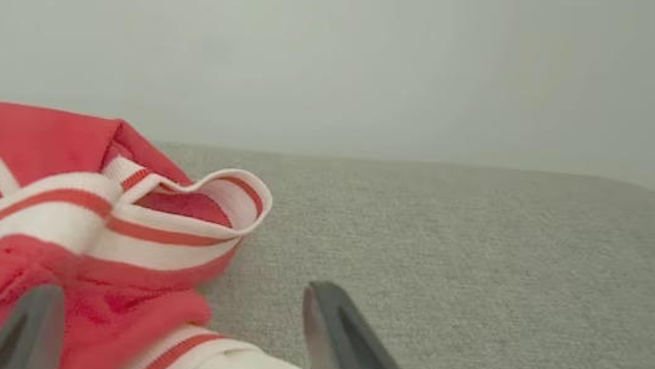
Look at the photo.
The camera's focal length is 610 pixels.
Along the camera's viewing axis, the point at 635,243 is 0.318 m out.
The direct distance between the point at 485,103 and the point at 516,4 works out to 0.069 m.
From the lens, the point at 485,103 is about 0.493 m away.
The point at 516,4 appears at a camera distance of 0.462 m.
